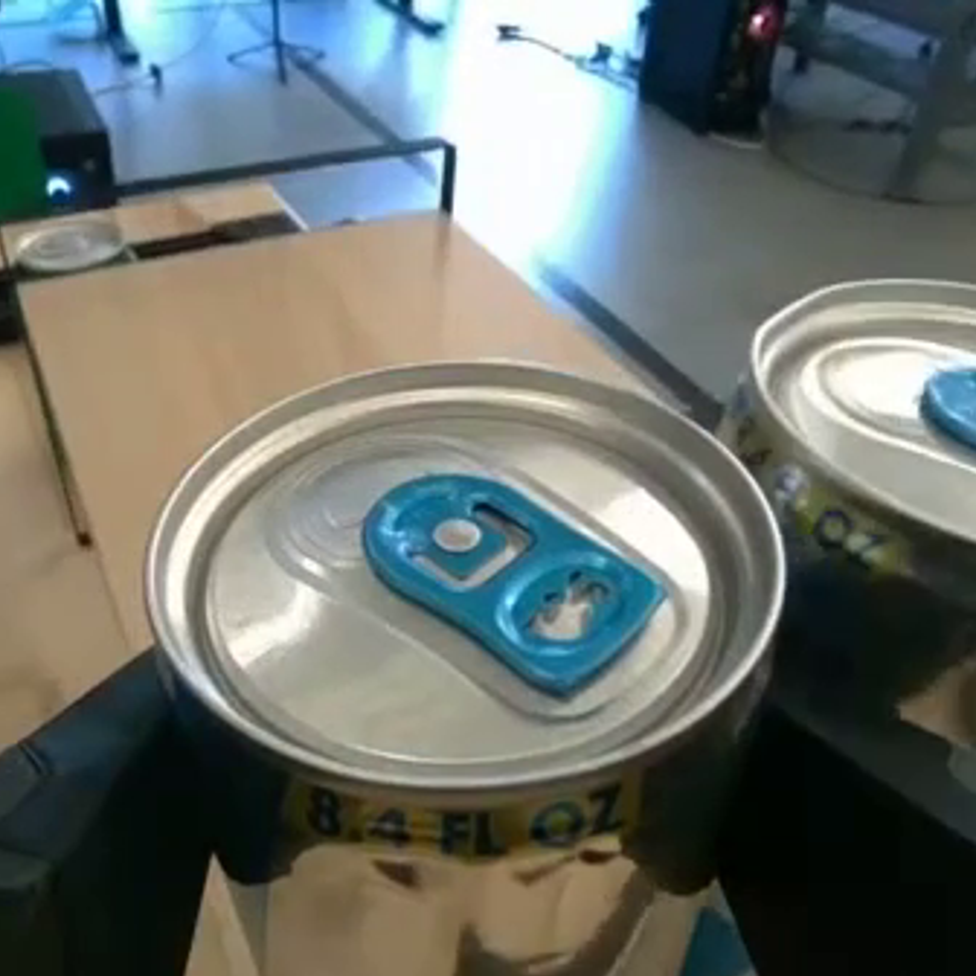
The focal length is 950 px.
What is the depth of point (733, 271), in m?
2.50
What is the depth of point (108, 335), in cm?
35.8
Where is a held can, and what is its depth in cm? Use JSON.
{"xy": [460, 628], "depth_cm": 7.5}
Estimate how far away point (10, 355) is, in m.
0.61
